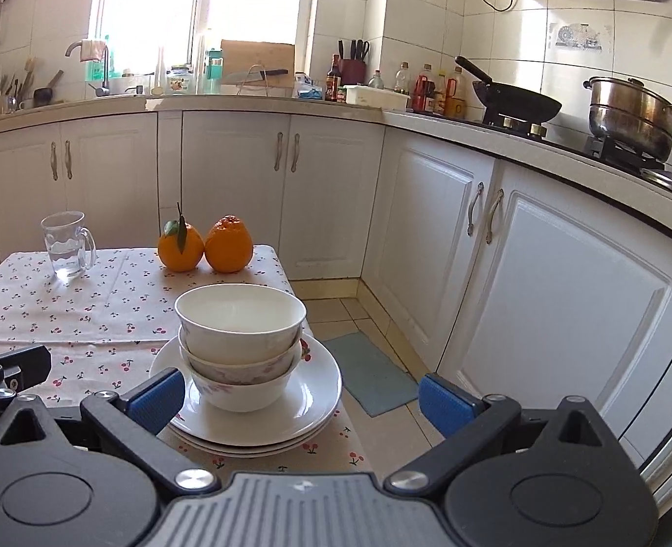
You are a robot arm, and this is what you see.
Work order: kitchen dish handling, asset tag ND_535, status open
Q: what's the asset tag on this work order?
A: ND_535
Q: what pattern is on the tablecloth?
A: It has small red cherry-like prints scattered on a white background.
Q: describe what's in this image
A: A gripper faces a kitchen table with stacked bowls on plates, two oranges and a glass mug, with white cabinets and a stove behind.
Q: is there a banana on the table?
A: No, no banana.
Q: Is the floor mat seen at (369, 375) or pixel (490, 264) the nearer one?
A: pixel (490, 264)
